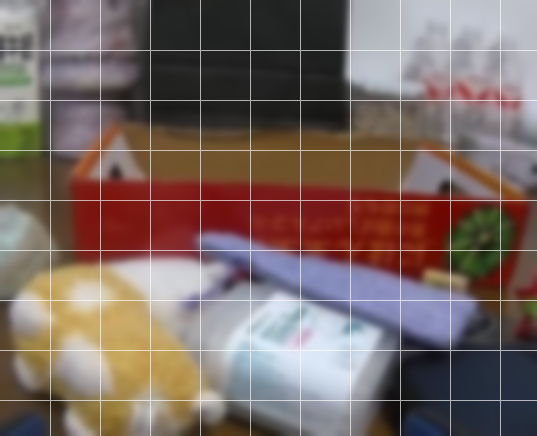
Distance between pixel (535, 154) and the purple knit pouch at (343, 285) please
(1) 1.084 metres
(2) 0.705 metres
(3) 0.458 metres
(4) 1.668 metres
(2) 0.705 metres
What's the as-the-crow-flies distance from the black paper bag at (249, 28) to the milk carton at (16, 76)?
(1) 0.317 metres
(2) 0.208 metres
(1) 0.317 metres
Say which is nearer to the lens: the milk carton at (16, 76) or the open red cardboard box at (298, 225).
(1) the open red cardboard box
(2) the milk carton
(1) the open red cardboard box
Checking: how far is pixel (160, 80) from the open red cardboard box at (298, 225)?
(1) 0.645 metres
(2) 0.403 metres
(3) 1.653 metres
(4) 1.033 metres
(2) 0.403 metres
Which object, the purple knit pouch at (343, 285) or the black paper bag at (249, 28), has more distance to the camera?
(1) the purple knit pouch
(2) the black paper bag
(2) the black paper bag
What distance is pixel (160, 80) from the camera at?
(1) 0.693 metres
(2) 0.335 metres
(1) 0.693 metres
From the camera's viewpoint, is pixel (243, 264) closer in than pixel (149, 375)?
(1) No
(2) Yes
(1) No
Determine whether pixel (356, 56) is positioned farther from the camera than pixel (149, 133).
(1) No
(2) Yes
(2) Yes
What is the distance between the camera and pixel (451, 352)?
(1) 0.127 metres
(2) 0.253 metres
(2) 0.253 metres
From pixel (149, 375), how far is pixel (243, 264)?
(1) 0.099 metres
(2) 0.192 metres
(1) 0.099 metres
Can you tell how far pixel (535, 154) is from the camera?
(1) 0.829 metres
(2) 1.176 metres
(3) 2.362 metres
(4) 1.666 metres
(1) 0.829 metres
